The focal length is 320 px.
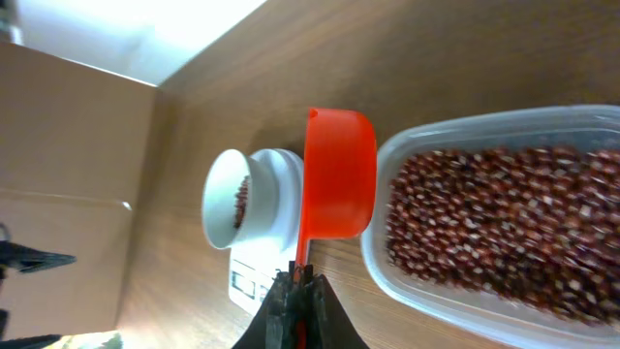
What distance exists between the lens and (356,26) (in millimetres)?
384

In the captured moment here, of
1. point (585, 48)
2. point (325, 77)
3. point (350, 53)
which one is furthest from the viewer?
point (325, 77)

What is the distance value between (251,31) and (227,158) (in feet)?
1.058

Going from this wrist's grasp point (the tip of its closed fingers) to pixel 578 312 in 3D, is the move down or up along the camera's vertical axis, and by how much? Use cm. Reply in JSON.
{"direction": "down", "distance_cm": 3.5}

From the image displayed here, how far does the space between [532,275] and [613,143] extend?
0.079 meters

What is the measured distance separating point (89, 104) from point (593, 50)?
1.180 m

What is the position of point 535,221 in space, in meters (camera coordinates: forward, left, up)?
(0.179, -0.131, -0.027)

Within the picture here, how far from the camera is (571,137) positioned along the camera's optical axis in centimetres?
16.2

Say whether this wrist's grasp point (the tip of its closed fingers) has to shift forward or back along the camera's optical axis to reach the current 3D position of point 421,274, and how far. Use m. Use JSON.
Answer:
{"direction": "forward", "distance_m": 0.116}

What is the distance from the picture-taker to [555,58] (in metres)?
0.222

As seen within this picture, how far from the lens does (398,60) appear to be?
327mm

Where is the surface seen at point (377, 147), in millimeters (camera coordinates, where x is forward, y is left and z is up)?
(328, -73, 27)

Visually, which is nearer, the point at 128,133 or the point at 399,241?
the point at 399,241

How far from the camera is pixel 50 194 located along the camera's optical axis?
0.924m

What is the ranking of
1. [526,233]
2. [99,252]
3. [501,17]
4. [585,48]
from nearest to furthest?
[526,233] < [585,48] < [501,17] < [99,252]

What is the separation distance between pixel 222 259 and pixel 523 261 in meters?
0.457

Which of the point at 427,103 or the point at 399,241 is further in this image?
the point at 427,103

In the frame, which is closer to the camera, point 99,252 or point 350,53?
point 350,53

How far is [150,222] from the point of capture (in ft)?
2.901

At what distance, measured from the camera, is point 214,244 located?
38.2cm

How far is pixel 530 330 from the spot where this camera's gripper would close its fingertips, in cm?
12.9

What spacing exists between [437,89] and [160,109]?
3.126ft

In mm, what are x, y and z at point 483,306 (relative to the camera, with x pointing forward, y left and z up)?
(177, -100, -75)

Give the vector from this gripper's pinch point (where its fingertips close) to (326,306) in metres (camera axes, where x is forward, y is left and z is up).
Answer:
(-0.024, -0.005, 0.005)

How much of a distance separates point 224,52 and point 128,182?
62.1 cm

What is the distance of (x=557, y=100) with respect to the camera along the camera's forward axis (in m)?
0.217

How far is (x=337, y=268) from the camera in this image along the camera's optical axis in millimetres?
340
